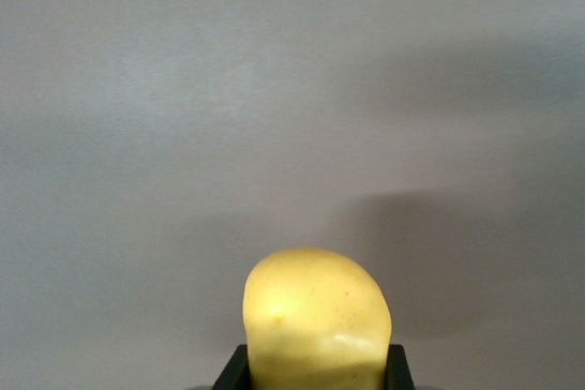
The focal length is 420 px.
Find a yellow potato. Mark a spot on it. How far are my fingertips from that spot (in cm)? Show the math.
Where the fingertips would meet: at (320, 384), depth: about 16.4 cm
Yellow potato: at (315, 309), depth: about 12.8 cm
Forward = object depth - fingertip depth = 12.8 - 16.4 = -3.6 cm
Right of the fingertips: about 0.1 cm
Down from the fingertips: about -3.7 cm
Distance = sqrt(forward^2 + right^2 + down^2) = sqrt((-3.6)^2 + 0.1^2 + (-3.7)^2) = 5.2 cm
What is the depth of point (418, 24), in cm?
19.8
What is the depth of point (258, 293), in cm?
13.7
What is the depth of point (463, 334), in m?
0.252
